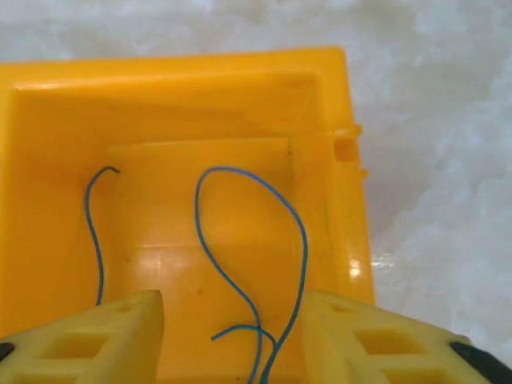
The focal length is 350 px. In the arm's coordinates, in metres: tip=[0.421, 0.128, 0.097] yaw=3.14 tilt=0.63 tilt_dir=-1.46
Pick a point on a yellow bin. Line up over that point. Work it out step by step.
Yellow bin: pixel (169, 111)
Going straight down, the gripper lands at: (244, 275)
Offset right in the image ≈ -0.027 m
Offset up in the image ≈ 0.069 m
Image right, in the arm's axes = (cos(yaw), sin(yaw)) = (cos(3.14), sin(3.14)) = (-1.000, 0.002)
Image up, in the arm's axes = (-sin(yaw), cos(yaw)) = (-0.002, -1.000)
Move = offset right · image right + offset up · image up = -0.027 · (-1.000, 0.002) + 0.069 · (-0.002, -1.000) = (0.027, -0.069) m
New position = tip + move = (0.421, 0.128) + (0.027, -0.069) = (0.448, 0.059) m
Distance to move = √(0.027² + (-0.069)²) = 0.074 m
Already lined up (within 0.02 m)? 0.074 ≥ 0.02, so no
